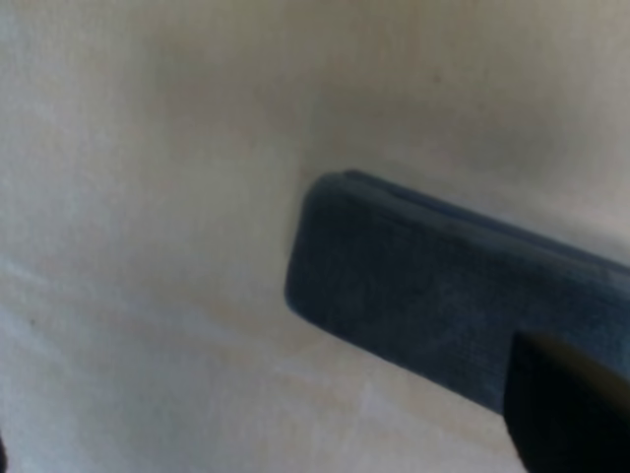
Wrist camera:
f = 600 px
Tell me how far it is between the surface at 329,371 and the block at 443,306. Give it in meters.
0.07 meters or so.
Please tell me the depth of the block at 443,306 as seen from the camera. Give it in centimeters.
The camera is 19 centimeters from the block at 443,306.
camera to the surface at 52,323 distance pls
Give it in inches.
About 12 inches from the camera.
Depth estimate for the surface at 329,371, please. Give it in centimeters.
That's 24 centimeters.
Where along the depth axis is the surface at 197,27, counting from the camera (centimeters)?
Maybe 23 centimeters.
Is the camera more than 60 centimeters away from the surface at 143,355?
no
